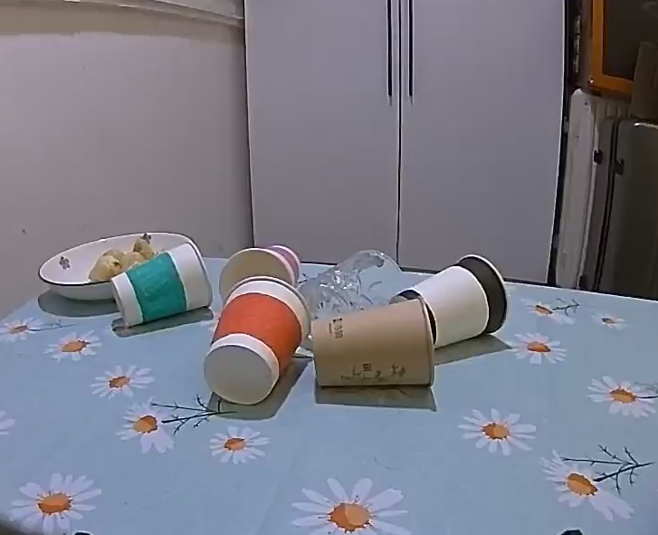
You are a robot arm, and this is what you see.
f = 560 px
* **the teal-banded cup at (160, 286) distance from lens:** 53.8 centimetres
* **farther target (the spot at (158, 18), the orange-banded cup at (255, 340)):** the spot at (158, 18)
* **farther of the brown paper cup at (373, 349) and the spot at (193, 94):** the spot at (193, 94)
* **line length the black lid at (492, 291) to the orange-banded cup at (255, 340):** 21.9 centimetres
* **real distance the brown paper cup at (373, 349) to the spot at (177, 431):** 15.3 centimetres
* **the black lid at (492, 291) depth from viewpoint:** 48.1 centimetres
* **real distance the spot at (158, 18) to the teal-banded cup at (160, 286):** 106.5 centimetres
